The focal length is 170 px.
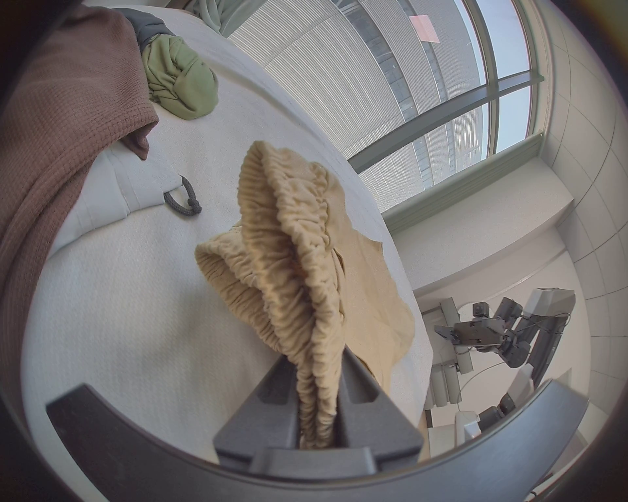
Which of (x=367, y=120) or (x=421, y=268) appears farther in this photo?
(x=421, y=268)

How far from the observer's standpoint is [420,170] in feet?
4.85

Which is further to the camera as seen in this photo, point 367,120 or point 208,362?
point 367,120

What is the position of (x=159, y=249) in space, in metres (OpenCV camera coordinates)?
(-0.083, -0.001, 0.072)

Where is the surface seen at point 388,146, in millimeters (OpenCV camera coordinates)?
(614, -852, 1179)

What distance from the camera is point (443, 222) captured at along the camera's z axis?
1719mm

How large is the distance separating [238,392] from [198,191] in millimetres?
134

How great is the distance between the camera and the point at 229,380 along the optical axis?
7.2cm

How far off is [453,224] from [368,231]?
1885 millimetres

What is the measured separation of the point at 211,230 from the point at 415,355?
0.63 meters

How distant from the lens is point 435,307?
202.6cm

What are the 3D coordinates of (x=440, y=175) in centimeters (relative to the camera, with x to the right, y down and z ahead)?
(145.5, -86.4, 155.5)

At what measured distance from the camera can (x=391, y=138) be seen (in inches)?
45.90

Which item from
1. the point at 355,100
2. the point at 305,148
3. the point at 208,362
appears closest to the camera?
the point at 208,362

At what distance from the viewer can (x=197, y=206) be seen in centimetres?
9.9

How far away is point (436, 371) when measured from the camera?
1611 millimetres

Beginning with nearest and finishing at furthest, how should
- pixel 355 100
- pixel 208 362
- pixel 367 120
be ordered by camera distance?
pixel 208 362
pixel 355 100
pixel 367 120

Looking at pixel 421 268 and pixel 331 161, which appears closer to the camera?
pixel 331 161

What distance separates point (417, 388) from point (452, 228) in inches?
78.27

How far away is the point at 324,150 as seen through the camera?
0.56 m

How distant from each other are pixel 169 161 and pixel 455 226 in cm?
236.1

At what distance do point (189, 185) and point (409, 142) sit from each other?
1.59 meters

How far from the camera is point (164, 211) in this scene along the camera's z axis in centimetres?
8.0
